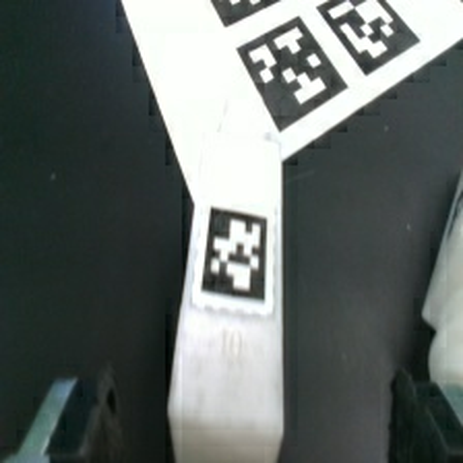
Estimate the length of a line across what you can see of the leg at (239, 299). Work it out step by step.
Actual size ≈ 2.9 cm
Edges: (184, 299), (282, 299)
Apparent size = 282 − 184 = 98 px
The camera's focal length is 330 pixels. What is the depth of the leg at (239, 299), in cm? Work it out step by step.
Distance from the camera = focal length × actual size / apparent size = 330 × 2.9 / 98 = 9.8 cm
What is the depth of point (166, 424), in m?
0.11
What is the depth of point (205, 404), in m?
0.08
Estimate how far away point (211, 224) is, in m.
0.11
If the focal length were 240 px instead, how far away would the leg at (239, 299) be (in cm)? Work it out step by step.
Distance from the camera = focal length × actual size / apparent size = 240 × 2.9 / 98 = 7.1 cm
